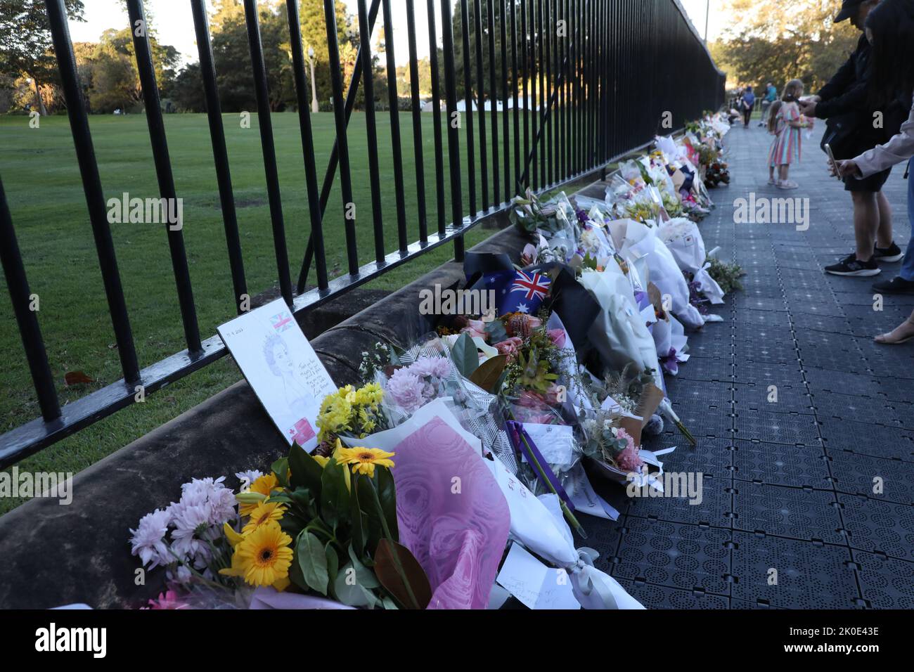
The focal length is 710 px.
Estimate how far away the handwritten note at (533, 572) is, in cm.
198.2
